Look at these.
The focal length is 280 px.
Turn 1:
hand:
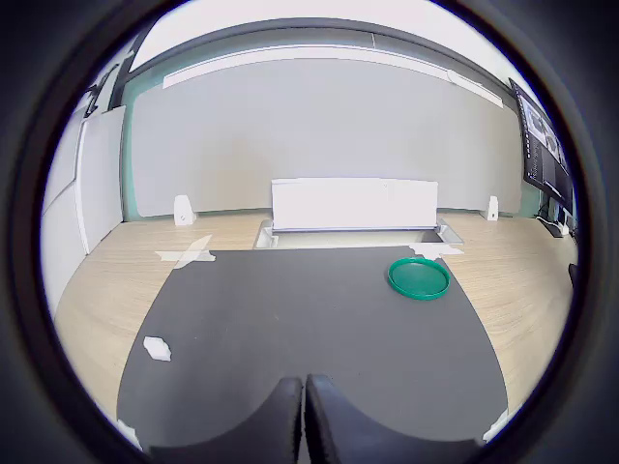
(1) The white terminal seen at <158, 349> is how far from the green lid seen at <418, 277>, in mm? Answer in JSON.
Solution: {"value_mm": 312}
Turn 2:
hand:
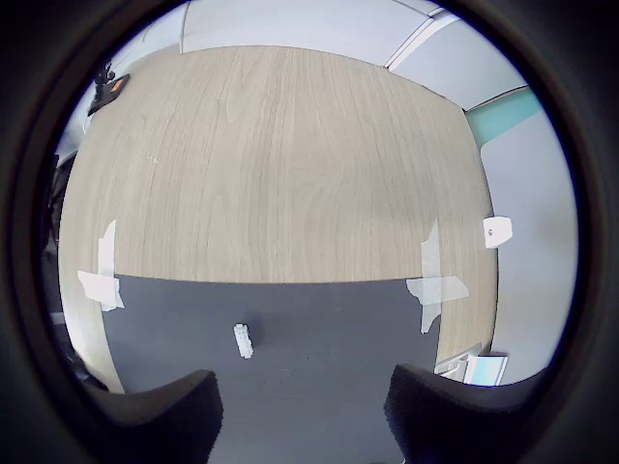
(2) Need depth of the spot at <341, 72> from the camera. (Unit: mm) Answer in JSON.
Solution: {"value_mm": 306}
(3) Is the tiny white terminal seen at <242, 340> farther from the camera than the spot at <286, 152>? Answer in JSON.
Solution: {"value": false}
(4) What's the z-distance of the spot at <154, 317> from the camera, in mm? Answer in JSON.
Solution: {"value_mm": 202}
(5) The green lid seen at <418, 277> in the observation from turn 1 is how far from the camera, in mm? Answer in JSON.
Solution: {"value_mm": 319}
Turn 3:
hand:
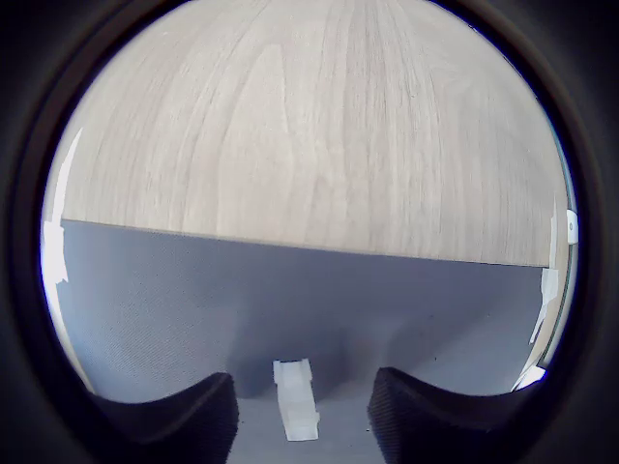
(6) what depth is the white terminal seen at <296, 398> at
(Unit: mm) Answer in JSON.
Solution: {"value_mm": 67}
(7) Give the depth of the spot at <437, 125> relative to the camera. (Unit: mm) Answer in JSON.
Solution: {"value_mm": 88}
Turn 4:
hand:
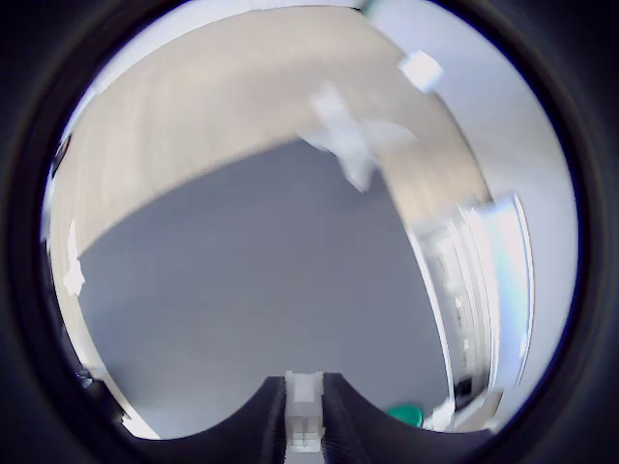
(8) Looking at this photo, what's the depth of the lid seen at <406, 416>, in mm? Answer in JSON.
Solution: {"value_mm": 208}
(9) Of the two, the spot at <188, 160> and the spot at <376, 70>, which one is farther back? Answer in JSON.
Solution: {"value": "spot at <376, 70>"}
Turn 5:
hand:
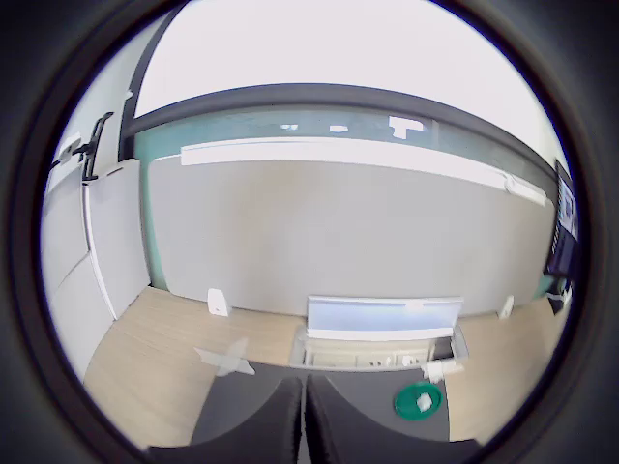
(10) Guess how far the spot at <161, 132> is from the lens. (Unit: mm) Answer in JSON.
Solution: {"value_mm": 435}
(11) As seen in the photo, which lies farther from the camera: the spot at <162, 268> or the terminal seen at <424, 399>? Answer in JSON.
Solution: {"value": "spot at <162, 268>"}
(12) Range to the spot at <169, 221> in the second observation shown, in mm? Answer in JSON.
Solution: {"value_mm": 222}
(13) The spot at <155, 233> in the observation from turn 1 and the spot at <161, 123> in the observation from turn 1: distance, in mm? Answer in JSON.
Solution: {"value_mm": 233}
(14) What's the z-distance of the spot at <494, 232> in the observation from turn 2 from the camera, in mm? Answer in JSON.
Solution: {"value_mm": 306}
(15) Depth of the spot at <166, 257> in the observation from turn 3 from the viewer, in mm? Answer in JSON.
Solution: {"value_mm": 78}
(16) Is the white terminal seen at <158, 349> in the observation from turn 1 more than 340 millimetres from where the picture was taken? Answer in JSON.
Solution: {"value": false}
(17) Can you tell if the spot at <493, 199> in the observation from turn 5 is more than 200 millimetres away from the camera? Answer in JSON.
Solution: {"value": true}
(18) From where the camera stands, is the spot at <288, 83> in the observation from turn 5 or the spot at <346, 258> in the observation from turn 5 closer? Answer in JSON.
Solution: {"value": "spot at <288, 83> in the observation from turn 5"}
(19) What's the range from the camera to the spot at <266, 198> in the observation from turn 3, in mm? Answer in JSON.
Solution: {"value_mm": 81}
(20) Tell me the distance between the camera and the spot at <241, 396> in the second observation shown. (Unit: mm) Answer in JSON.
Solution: {"value_mm": 209}
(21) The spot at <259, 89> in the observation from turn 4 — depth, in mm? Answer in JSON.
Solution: {"value_mm": 228}
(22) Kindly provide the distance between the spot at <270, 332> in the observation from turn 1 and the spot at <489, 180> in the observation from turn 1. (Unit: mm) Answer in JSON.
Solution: {"value_mm": 536}
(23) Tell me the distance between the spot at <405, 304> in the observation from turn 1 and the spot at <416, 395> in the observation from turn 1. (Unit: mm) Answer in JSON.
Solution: {"value_mm": 128}
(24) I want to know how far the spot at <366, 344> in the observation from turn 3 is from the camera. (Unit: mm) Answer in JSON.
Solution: {"value_mm": 88}
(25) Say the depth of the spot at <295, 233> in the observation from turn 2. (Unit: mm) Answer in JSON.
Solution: {"value_mm": 252}
